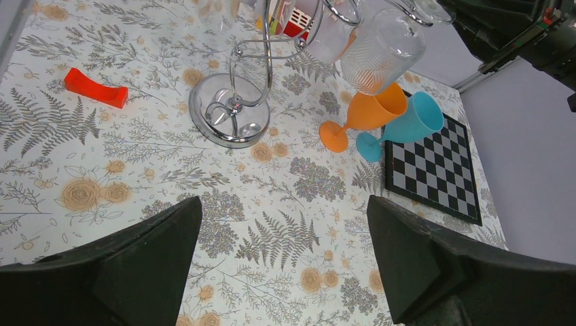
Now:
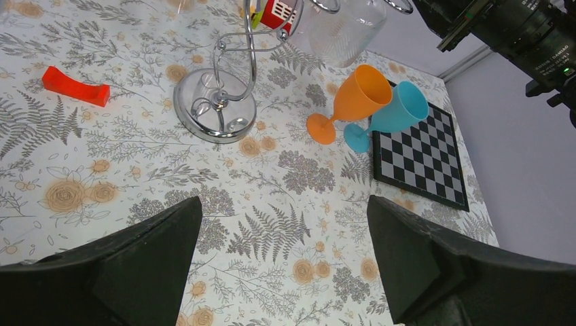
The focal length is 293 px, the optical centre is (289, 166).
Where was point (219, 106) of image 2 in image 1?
[233, 111]
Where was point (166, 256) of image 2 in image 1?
on the gripper
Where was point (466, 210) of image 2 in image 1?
[479, 224]
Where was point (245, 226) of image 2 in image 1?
[254, 232]
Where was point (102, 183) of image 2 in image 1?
[117, 183]
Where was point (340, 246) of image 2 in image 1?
[349, 256]
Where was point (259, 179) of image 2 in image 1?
[270, 185]
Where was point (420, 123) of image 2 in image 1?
[434, 134]
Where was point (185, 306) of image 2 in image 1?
[192, 310]
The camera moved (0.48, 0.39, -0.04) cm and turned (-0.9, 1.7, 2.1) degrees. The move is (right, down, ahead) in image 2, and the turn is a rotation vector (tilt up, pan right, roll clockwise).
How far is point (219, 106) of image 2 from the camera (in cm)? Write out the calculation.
In image 1: (233, 111)
Lens distortion: small
Corrected for the turn = (233, 111) rotated by (0.9, -1.7, -2.1) degrees = (222, 108)
Shift in x = 222 - 219 = 3 px, too small to triangulate
Estimated depth ≈ 50.9 cm
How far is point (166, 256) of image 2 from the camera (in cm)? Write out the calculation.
In image 1: it moves with the camera, so can't triangulate
Estimated depth ≈ 10.6 cm
